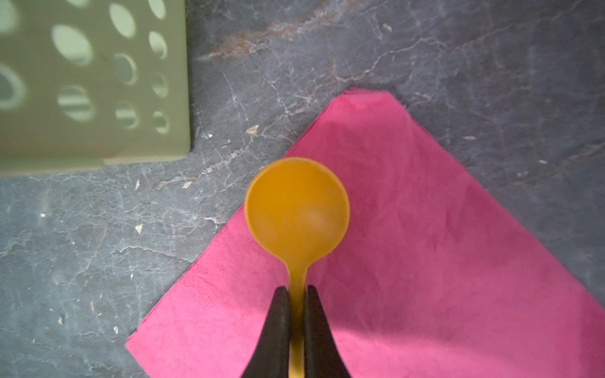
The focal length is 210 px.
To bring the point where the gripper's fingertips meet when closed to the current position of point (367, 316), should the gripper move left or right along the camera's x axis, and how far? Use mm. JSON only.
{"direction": "right", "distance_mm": 34}

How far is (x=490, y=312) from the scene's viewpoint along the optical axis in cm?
9.0

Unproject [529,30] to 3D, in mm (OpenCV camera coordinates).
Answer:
(91, -55, 82)

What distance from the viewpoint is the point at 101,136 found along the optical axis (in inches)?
2.60

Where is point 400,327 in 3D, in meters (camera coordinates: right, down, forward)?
(0.048, 0.064, 0.097)

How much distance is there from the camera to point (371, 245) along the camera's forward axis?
0.317 feet

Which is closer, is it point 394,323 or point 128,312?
point 394,323

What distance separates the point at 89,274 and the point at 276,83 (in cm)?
16.4

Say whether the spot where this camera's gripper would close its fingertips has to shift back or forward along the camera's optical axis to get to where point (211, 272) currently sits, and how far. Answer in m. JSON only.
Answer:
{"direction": "forward", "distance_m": 0.020}

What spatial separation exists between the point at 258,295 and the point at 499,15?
0.515 feet

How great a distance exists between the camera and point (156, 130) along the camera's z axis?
8.8cm

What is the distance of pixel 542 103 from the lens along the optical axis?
0.083 m

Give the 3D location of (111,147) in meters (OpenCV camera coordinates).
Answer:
(-0.061, -0.010, 0.070)

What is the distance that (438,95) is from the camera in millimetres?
90

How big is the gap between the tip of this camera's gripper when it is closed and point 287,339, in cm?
2.4

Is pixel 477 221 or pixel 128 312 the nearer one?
pixel 477 221

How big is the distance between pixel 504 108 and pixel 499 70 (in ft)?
0.047

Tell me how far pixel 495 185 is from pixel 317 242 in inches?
3.08

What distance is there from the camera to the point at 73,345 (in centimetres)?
14.5

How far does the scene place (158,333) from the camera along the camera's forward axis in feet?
0.416

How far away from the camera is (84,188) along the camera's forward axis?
13.2 centimetres

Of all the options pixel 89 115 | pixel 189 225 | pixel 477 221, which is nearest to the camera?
pixel 89 115

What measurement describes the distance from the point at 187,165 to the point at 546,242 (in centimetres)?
16.8

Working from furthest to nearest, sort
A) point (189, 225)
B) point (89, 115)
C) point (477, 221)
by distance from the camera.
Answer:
1. point (189, 225)
2. point (477, 221)
3. point (89, 115)

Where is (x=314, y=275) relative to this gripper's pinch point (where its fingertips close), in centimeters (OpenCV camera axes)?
(0.9, -0.8, 0.7)

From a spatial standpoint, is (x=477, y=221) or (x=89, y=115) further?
(x=477, y=221)

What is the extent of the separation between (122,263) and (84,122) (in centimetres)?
10.5
